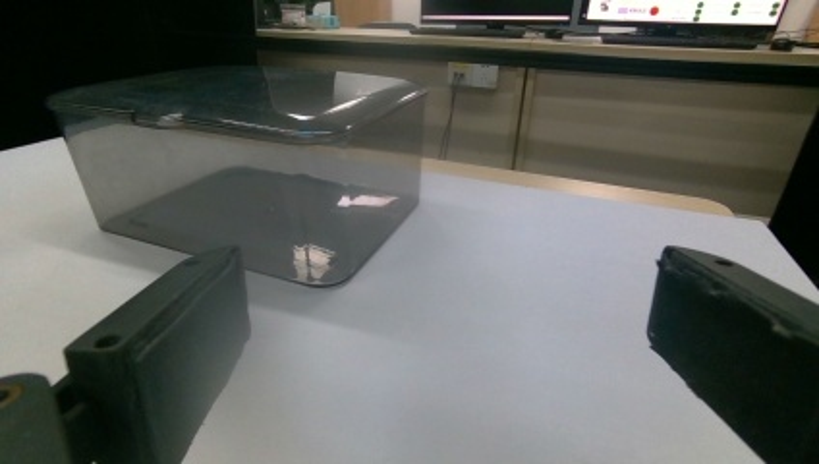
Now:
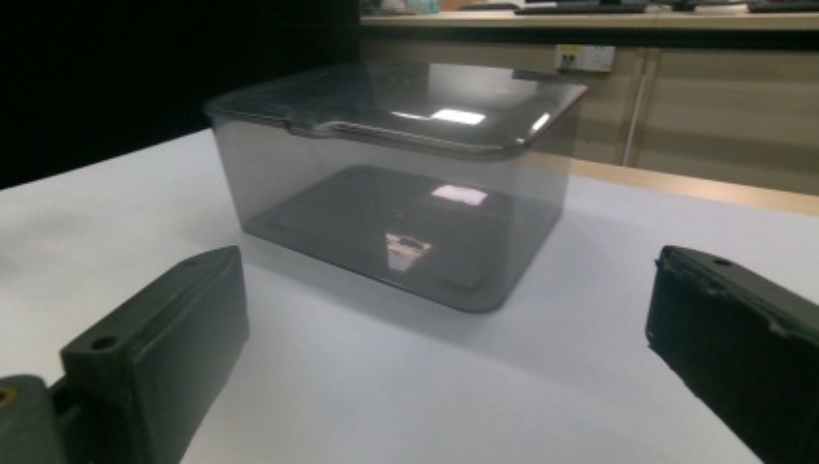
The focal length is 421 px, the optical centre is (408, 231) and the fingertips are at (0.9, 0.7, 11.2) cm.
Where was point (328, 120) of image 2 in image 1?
[173, 112]
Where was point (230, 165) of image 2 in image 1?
[83, 163]
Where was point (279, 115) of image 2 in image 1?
[124, 107]
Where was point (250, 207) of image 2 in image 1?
[110, 207]
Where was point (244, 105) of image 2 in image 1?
[91, 99]
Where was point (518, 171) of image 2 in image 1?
[357, 158]
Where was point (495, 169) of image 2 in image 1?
[328, 153]
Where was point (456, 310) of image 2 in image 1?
[304, 285]
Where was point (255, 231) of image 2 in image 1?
[116, 229]
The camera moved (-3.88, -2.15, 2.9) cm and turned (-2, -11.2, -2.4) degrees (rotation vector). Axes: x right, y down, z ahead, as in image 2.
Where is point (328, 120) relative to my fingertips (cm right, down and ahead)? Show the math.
In image 1: (173, 112)
Lens distortion: small
Corrected for the turn = (173, 112) rotated by (2, 11.2, 2.4) degrees = (275, 99)
Shift in x = 275 - 328 = -53 px
Pixels from centre = 275 - 408 = -133 px
Depth = (focal length * move right - pixels from centre * move ahead) / shift = (421 * (-3.88) - (-133) * 2.9) / (-53) = (-1633.48 - (-385.7)) / (-53) = -1247.78 / (-53) = 23.5 cm
Right of the camera = (x - centre x) * depth / focal length = (328 - 408) * 23.5 / 421 = -4.5 cm
Down from the camera = (y - centre y) * depth / focal length = (120 - 231) * 23.5 / 421 = -6.2 cm
Offset = (right, down, depth) - fingertips = (-4.5, -6.2, 23.5) - (0.9, 0.7, 11.2) = (-5.4, -6.9, 12.3) cm
Between the fingers? no
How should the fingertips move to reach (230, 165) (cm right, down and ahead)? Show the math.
In image 1: (83, 163)
Lens distortion: small, but the parallax is too slight for a reliable depth
Estimated depth ≈ 30.2 cm
Right of the camera = (x - centre x) * depth / focal length = (230 - 408) * 30.2 / 421 = -12.8 cm
Down from the camera = (y - centre y) * depth / focal length = (165 - 231) * 30.2 / 421 = -4.7 cm
Offset = (right, down, depth) - fingertips = (-12.8, -4.7, 30.2) - (0.9, 0.7, 11.2) = (-13.7, -5.4, 19.0) cm
Between the fingers? no
